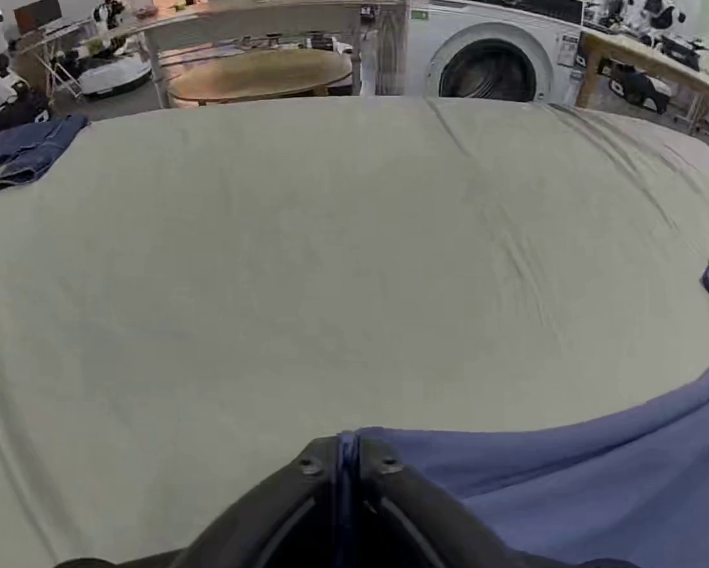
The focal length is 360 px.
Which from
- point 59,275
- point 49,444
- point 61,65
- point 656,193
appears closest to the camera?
point 49,444

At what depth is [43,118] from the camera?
2124 millimetres

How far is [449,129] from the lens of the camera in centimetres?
54.2

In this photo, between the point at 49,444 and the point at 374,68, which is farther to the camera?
the point at 374,68

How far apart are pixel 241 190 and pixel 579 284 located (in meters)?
0.375

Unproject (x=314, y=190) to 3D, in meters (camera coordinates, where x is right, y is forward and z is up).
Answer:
(-0.045, 0.403, 0.106)

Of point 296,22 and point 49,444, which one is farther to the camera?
point 296,22

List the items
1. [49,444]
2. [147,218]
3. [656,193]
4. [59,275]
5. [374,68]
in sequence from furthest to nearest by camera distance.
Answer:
[374,68]
[656,193]
[147,218]
[59,275]
[49,444]

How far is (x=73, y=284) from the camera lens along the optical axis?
0.289 meters

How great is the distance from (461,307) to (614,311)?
159 millimetres

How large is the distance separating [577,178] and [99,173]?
700 millimetres

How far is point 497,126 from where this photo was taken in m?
0.565

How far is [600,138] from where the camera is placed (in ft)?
1.875

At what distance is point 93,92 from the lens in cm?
242.9

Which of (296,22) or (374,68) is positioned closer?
(296,22)

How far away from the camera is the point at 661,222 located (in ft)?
1.289

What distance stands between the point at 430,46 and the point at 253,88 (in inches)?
23.68

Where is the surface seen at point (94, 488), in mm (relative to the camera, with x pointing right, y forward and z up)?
(-167, 172, -134)

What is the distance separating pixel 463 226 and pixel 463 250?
0.125ft

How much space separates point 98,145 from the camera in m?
0.513

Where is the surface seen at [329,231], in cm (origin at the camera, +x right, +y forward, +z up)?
(-2.4, 35.1, 5.1)

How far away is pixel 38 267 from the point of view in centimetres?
30.2

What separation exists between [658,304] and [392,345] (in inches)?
11.42
